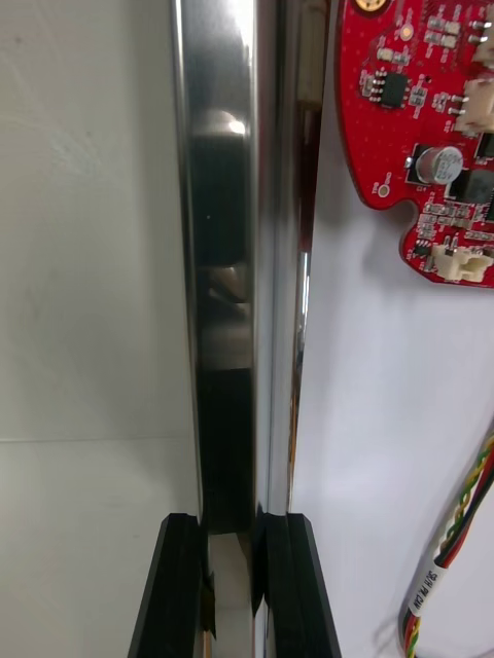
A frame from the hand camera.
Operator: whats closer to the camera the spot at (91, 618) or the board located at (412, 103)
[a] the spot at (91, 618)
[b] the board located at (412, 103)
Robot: b
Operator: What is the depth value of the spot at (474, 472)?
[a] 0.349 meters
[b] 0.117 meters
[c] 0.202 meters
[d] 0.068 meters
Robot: b
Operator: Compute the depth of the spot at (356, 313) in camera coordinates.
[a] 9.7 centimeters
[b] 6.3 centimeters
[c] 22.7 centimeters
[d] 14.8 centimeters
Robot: a
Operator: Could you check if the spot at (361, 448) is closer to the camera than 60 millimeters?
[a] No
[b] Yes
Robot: a
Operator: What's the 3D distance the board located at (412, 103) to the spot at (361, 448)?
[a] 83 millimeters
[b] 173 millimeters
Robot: a
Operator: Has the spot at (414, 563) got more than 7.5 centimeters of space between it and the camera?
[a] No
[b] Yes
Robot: b
